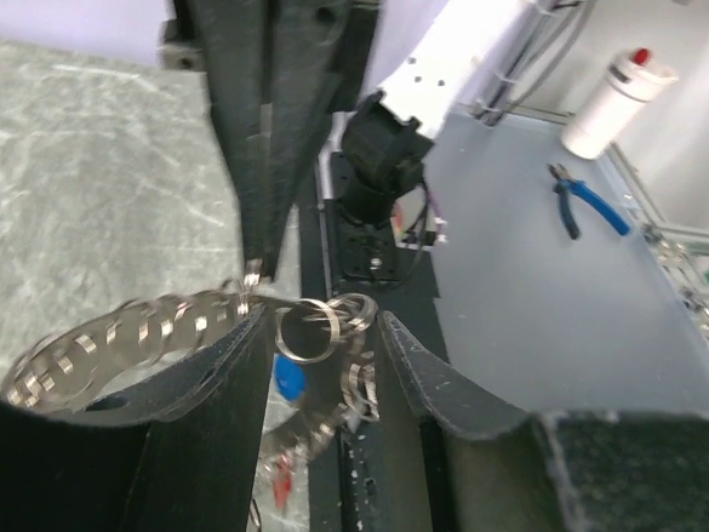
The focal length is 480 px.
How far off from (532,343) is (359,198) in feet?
0.826

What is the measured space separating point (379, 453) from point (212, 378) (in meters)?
0.356

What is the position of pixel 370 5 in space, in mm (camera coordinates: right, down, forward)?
(5, -85, 154)

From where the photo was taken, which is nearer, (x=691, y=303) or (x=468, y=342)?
(x=468, y=342)

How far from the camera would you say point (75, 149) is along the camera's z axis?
1.684 feet

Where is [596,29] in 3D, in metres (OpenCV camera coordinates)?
(0.413, -0.402, 0.809)

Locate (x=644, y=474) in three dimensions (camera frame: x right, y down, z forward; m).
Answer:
(0.019, 0.014, 0.031)

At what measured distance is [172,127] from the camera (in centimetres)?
57.7

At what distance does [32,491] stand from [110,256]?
45.9cm

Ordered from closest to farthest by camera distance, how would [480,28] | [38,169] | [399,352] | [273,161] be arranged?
[399,352]
[273,161]
[480,28]
[38,169]

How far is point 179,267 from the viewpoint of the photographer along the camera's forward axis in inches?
18.26

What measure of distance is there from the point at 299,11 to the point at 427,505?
0.394ft

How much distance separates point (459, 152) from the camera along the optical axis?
720 millimetres

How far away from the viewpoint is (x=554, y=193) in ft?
2.386

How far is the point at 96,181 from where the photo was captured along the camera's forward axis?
0.497 m

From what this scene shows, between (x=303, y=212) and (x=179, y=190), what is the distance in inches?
5.54

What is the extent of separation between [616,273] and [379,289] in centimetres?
36.0

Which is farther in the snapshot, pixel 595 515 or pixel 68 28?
pixel 68 28

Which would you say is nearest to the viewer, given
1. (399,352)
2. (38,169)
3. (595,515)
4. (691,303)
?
(595,515)

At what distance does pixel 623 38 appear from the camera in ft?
2.710

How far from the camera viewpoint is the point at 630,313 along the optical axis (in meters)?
0.613

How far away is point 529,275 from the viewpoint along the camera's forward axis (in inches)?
23.55
